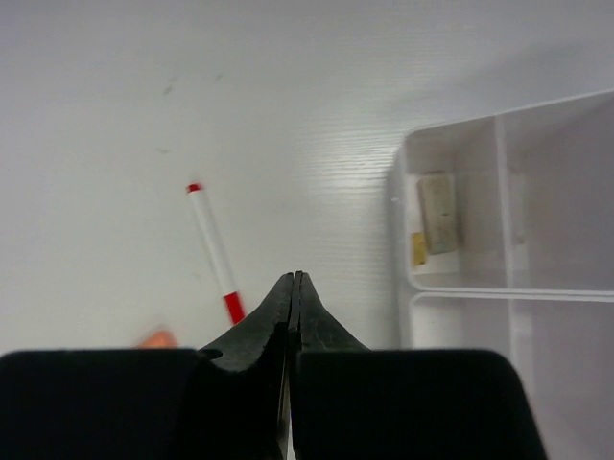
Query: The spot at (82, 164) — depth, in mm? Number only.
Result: 317
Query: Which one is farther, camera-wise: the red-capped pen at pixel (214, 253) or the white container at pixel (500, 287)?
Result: red-capped pen
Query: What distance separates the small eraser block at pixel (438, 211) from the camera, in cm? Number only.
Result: 27.5
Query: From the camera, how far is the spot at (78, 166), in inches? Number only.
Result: 12.5
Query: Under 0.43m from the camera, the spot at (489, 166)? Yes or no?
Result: Yes.
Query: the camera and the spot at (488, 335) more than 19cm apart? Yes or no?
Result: Yes.
